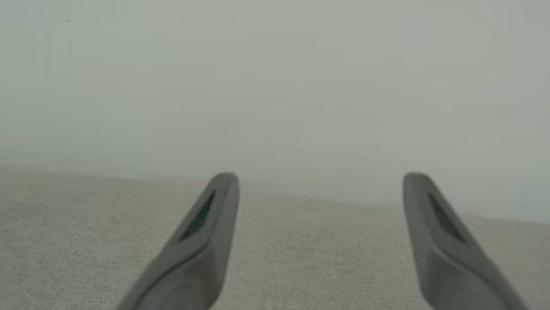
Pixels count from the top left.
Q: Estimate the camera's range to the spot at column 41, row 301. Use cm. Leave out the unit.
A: 31.0
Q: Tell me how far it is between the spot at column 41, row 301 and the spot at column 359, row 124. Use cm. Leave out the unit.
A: 43.5
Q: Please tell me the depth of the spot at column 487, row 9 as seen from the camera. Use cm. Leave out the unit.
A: 49.7
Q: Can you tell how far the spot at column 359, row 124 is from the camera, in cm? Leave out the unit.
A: 59.7
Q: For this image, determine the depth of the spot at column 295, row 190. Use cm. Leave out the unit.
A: 66.4
